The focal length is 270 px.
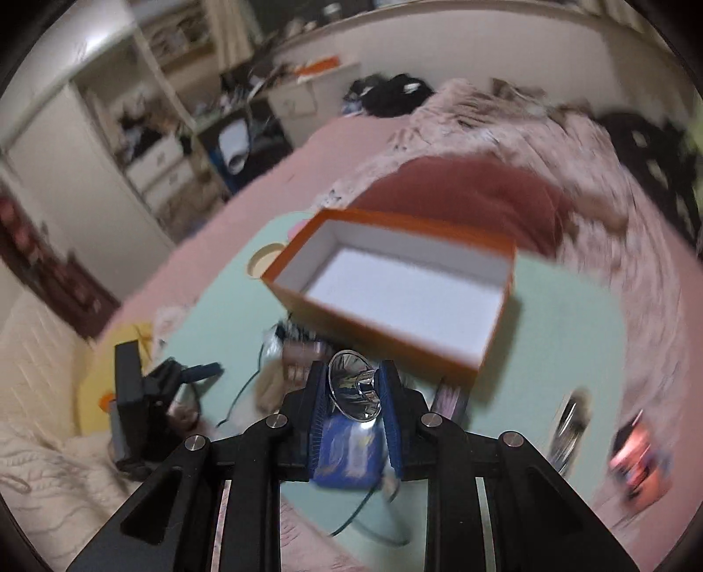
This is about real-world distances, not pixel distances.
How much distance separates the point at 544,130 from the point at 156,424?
0.916m

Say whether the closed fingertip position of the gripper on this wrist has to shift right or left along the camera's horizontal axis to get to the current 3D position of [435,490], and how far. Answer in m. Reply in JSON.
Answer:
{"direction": "right", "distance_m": 0.020}

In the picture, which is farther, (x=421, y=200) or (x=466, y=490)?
(x=421, y=200)

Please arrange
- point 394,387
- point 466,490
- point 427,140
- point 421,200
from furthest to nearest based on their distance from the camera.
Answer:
point 427,140
point 421,200
point 394,387
point 466,490

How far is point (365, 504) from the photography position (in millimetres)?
177

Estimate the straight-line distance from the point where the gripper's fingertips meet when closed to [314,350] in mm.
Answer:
110

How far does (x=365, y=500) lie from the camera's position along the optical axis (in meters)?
0.179

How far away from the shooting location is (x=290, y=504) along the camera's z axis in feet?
0.621

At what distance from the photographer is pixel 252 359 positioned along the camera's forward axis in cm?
29.7

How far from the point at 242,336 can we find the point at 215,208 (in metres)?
1.902

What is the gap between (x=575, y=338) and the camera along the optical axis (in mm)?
196

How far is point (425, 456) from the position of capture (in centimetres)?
6.9

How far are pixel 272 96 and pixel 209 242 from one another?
1018 millimetres

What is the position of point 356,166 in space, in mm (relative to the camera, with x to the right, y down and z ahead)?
(16, -441, 811)

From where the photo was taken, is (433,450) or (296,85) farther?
(296,85)

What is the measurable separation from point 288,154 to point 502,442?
73.55 inches

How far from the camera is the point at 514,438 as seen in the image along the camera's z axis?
0.065 meters

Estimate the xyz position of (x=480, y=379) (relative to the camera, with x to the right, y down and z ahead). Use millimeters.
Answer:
(113, 70, 212)

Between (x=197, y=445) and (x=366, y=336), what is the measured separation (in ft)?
0.533

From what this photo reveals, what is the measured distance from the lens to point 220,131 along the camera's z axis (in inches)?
59.07

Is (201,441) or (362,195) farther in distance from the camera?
(362,195)

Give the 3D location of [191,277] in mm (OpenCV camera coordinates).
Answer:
(-500, -73, 738)

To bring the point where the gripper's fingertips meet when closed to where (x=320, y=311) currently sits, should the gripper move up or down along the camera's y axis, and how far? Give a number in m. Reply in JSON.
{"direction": "up", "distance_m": 0.027}

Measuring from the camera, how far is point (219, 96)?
1497 mm

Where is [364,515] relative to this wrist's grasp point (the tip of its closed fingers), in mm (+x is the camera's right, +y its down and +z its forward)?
(10, 140, 41)

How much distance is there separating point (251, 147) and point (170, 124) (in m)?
0.658

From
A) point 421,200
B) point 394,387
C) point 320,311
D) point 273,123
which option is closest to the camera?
point 394,387
